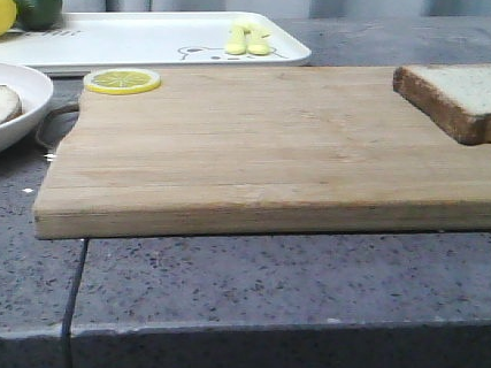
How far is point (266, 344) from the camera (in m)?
0.210
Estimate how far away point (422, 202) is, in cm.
25.9
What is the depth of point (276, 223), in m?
0.258
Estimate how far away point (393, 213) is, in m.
0.260
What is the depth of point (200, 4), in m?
0.825
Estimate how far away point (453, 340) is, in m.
0.213
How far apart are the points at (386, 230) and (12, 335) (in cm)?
16.9
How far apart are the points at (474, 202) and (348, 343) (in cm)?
9.8
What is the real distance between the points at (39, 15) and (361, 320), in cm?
55.7
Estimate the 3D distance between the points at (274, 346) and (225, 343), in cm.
1.8
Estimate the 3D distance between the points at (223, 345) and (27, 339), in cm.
7.1
